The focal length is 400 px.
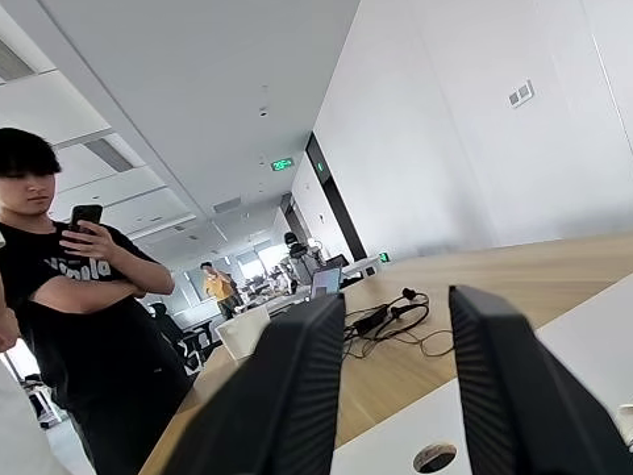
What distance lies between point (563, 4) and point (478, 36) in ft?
1.321

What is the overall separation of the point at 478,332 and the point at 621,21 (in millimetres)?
1369

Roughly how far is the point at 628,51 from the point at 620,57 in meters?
0.023

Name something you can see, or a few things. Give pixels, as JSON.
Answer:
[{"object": "wooden table", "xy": [499, 279]}]

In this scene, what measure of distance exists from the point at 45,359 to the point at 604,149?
1665mm

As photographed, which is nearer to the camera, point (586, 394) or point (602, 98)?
point (586, 394)

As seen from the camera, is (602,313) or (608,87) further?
(608,87)

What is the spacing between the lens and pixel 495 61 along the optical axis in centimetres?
152.1

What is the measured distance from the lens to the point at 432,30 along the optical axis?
1823 millimetres

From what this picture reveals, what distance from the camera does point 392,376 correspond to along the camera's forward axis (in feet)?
2.266

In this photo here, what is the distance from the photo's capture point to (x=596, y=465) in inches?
1.80

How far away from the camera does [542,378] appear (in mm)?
59

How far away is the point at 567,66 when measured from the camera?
1234 millimetres

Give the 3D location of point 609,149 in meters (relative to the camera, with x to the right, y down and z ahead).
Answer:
(0.893, -0.272, 1.158)

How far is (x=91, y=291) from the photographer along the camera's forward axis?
107.9 centimetres

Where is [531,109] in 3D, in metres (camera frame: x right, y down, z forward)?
(0.769, -0.457, 1.413)

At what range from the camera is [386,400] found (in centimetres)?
60.3

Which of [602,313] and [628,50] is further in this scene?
[628,50]
